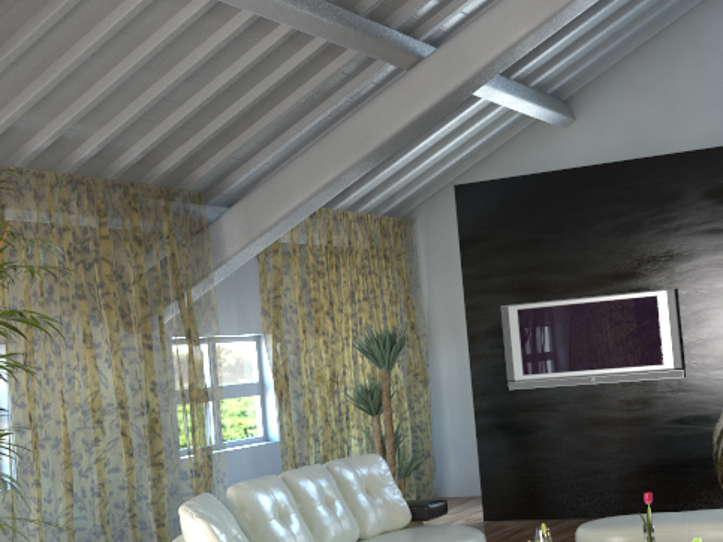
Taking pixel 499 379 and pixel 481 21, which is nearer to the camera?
pixel 481 21

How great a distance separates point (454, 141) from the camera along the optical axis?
36.6 feet

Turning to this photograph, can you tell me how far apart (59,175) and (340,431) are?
6355 millimetres

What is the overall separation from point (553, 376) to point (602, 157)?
8.21ft

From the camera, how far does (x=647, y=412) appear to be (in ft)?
31.5

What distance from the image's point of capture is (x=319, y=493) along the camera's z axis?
6.47m

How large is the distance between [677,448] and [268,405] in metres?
3.70

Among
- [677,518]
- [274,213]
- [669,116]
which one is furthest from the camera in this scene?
[669,116]

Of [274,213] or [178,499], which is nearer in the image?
[274,213]

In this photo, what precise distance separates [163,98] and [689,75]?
5.10m

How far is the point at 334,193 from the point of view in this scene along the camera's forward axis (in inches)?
364

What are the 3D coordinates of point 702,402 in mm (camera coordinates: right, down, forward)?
(2434, 933, 9412)

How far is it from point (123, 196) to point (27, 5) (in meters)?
5.75

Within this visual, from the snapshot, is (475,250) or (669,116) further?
(669,116)

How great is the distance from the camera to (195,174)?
922cm

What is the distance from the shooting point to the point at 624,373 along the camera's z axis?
963 cm

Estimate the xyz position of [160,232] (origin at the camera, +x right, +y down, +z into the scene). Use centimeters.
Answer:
(-204, -39, 1358)

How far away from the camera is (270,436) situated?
11.5 m

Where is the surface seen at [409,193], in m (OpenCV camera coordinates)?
(0.43, -0.69, 11.82)

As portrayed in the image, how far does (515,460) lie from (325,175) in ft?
8.91

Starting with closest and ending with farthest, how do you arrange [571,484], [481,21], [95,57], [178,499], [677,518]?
[677,518] → [95,57] → [481,21] → [571,484] → [178,499]

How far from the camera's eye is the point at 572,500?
983cm

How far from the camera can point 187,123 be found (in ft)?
27.9
